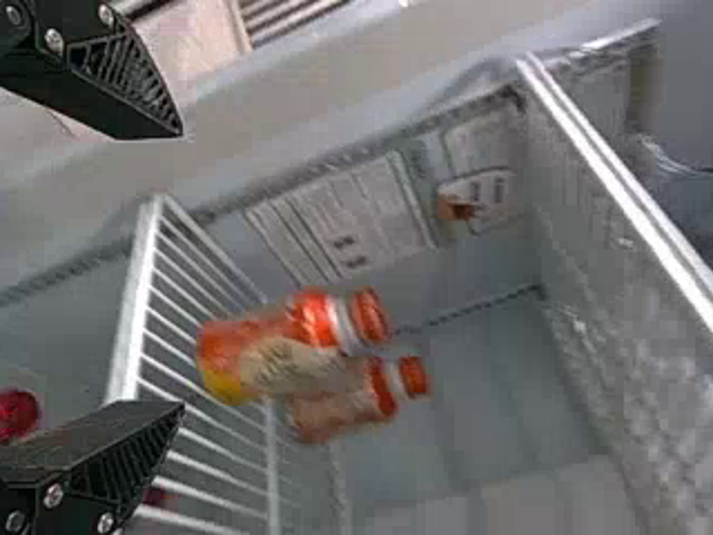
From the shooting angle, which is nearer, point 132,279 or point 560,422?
point 132,279

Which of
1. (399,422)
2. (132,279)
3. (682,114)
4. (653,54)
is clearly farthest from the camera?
(399,422)

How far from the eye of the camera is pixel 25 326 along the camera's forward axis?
0.478 m

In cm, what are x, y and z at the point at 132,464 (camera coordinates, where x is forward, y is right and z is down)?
(13.9, -6.5, 5.7)

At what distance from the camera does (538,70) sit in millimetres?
302

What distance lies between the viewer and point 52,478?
11.0cm

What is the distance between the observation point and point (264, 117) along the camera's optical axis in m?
0.349

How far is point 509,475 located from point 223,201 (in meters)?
0.392

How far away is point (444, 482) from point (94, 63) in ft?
1.668

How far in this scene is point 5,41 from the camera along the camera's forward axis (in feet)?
0.329

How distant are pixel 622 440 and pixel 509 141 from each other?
28.6 cm

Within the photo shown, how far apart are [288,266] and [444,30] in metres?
0.254

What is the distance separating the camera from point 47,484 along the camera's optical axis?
0.355 feet

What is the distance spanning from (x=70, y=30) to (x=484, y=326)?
1.765 ft

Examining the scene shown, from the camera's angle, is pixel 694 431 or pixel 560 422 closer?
pixel 694 431

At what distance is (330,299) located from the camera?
1.096ft

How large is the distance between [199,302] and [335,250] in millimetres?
143

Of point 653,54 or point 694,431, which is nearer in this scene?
point 694,431

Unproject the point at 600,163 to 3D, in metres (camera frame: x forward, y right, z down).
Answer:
(0.244, 0.124, -0.053)

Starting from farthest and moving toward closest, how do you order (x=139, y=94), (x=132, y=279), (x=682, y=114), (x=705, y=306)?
1. (x=682, y=114)
2. (x=132, y=279)
3. (x=705, y=306)
4. (x=139, y=94)

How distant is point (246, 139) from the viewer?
0.360 m

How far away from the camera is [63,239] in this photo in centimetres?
40.3

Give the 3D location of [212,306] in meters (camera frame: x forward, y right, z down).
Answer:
(0.397, -0.118, 0.032)
